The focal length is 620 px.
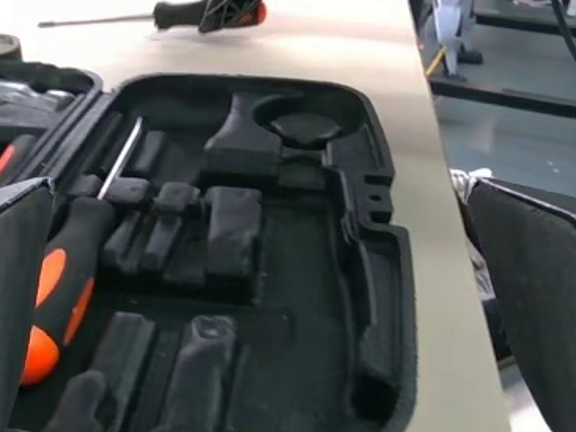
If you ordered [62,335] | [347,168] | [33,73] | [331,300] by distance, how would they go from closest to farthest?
1. [62,335]
2. [331,300]
3. [347,168]
4. [33,73]

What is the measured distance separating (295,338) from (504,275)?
12.1 cm

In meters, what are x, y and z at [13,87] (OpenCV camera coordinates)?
(-0.156, -0.073, 0.338)

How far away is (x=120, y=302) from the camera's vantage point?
22.3 cm

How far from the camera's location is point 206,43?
1.535 feet

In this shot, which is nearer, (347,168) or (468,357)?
(468,357)

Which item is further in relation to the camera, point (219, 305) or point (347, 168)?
point (347, 168)

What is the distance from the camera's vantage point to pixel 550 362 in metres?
0.085

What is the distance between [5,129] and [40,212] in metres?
0.229

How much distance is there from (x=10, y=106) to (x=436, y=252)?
22.5cm

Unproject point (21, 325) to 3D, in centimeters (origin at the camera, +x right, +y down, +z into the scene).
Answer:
(-3.7, 1.5, 8.4)

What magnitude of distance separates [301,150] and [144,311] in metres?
0.121

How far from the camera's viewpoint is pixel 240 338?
208 mm

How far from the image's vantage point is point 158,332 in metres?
0.202

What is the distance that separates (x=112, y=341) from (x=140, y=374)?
0.015 m

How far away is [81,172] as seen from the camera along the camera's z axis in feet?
0.867

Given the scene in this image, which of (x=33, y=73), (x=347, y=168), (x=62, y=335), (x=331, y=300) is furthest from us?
(x=33, y=73)

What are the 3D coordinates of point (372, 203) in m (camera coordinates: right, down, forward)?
(0.032, -0.005, 0.247)

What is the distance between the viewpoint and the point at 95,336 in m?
0.206

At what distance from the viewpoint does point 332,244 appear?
0.255 meters

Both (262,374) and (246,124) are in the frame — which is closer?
(262,374)

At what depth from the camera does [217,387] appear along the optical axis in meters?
0.179

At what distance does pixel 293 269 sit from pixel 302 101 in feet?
0.439
